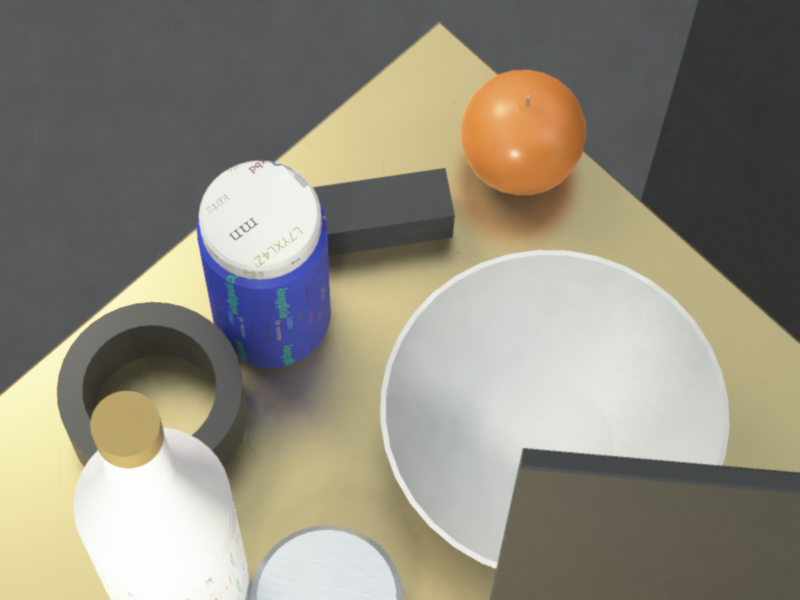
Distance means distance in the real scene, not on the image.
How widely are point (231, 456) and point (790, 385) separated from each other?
1.096 ft

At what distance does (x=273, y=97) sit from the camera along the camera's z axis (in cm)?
218.5

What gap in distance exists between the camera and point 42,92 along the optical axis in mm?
2184

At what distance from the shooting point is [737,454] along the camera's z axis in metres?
1.175

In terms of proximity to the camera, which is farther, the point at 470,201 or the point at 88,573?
the point at 470,201

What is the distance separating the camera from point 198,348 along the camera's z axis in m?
1.156

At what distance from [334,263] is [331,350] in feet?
0.186

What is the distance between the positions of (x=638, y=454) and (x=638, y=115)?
3.490 ft

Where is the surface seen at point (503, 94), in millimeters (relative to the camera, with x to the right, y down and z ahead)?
(61, -122, 1188)

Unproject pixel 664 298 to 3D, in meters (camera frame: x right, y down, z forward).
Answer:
(0.151, -0.001, 1.144)

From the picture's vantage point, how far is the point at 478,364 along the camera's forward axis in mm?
1182

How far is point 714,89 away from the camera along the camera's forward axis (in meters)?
1.821

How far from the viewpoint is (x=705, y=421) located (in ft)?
3.729

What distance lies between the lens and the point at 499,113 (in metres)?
1.184

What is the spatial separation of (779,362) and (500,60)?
1.059 meters

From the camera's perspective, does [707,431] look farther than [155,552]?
Yes
